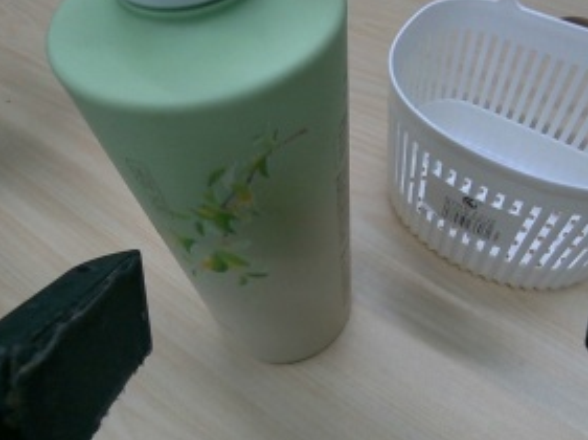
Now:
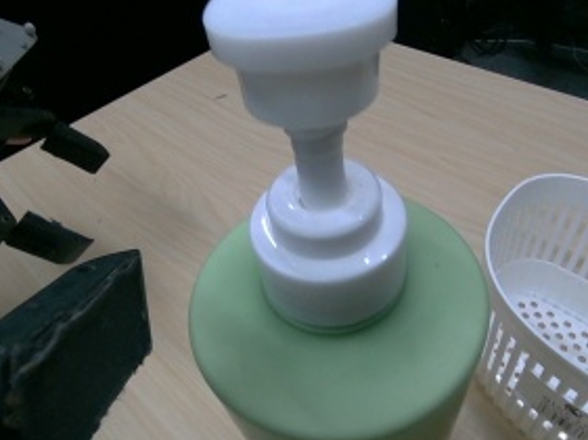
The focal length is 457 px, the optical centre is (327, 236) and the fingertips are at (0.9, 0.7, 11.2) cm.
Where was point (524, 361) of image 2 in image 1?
[426, 162]
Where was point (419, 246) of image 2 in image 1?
out of view
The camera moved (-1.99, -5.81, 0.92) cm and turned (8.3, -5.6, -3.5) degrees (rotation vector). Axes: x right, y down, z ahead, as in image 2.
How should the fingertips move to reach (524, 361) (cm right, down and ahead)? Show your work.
Same point in image 1: (426, 162)
Lens distortion: small
Corrected for the turn = (426, 162) rotated by (-8.3, 5.6, 3.5) degrees = (475, 235)
Parallax in y = 235 − 361 = -126 px
Pixels from centre = 235 − 236 = -1 px
Depth = (focal length × move down − pixels from centre × move ahead) ÷ parallax = (457 × (-5.81) − (-1) × 0.92) ÷ (-126) = (-2655.17 − (-0.92)) ÷ (-126) = -2654.25 ÷ (-126) = 21.1 cm
Right of the camera = (x − centre x) × depth ÷ focal length = (524 − 327) × 21.1 ÷ 457 = 9.1 cm
Down from the camera = (y − centre y) × depth ÷ focal length = (361 − 236) × 21.1 ÷ 457 = 5.8 cm
Offset = (right, down, depth) − fingertips = (9.1, 5.8, 21.1) − (0.9, 0.7, 11.2) = (8.2, 5.1, 9.9) cm
Between the fingers? no
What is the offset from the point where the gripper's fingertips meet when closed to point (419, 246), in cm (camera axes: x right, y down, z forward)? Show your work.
Same point in image 1: out of view, so can't triangulate
Estimated depth ≈ 11.9 cm
Right of the camera = (x − centre x) × depth ÷ focal length = (419 − 327) × 11.9 ÷ 457 = 2.4 cm
Down from the camera = (y − centre y) × depth ÷ focal length = (246 − 236) × 11.9 ÷ 457 = 0.3 cm
Offset = (right, down, depth) − fingertips = (2.4, 0.3, 11.9) − (0.9, 0.7, 11.2) = (1.5, -0.4, 0.7) cm
Between the fingers? maybe
